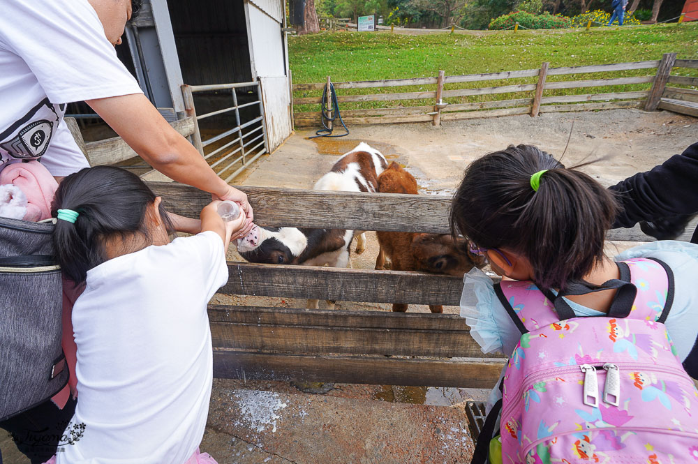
Judging by the image, how wide do you think the white and brown calf @ 319,240 is, in m?
approx. 0.36 meters
Give me the range from the camera to the white and brown calf @ 319,240. Report lengths in m.
approx. 1.70 meters
Find the depth of the wooden fence rail @ 338,328. Report lengths in m.
approx. 1.17 meters
